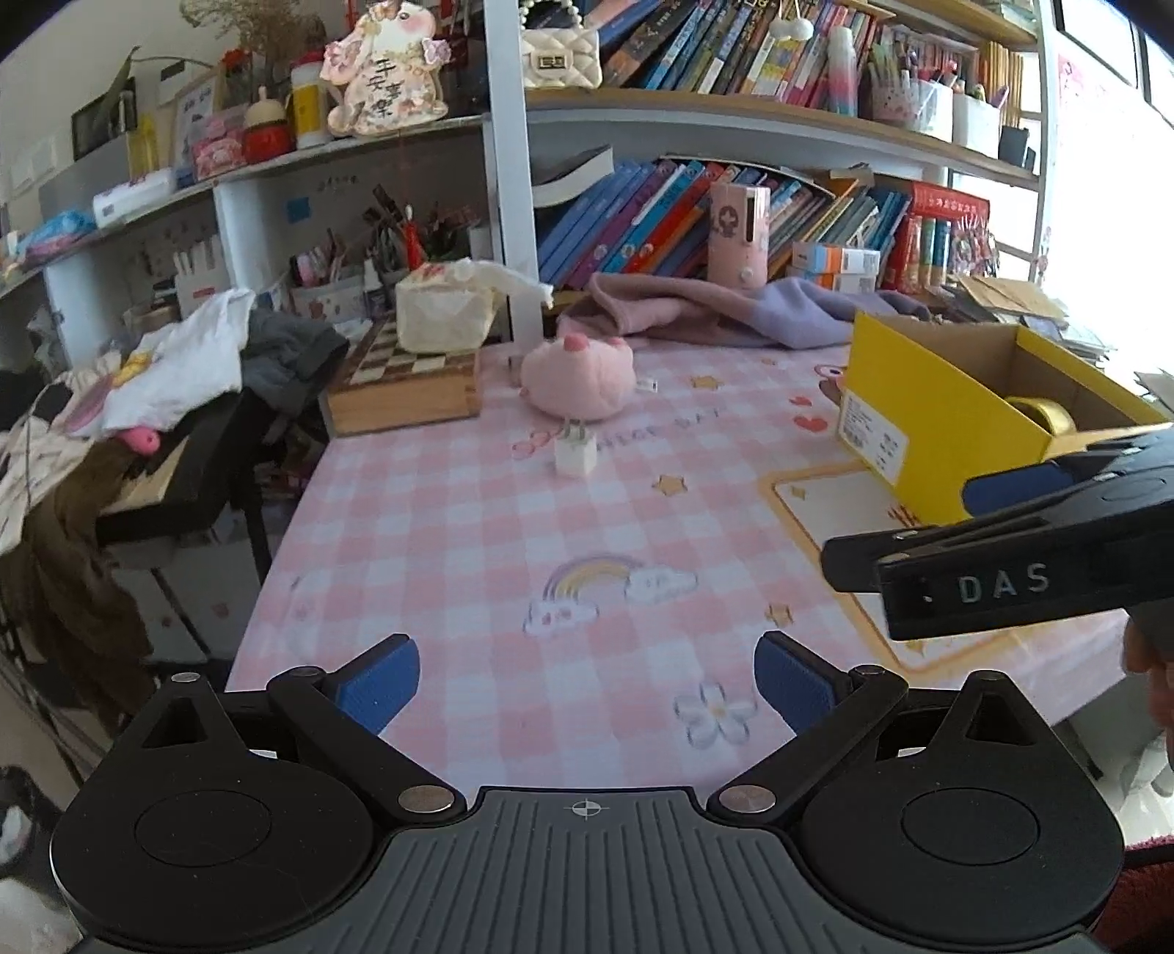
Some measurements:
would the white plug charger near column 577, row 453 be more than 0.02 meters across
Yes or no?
Yes
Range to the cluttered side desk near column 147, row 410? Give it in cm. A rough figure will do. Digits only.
46
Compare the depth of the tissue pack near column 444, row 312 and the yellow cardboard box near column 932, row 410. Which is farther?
tissue pack
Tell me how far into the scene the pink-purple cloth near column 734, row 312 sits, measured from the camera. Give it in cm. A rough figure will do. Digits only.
62
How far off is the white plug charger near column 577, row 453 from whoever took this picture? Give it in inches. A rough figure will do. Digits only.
16
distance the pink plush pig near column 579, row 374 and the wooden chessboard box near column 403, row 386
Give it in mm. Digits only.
168
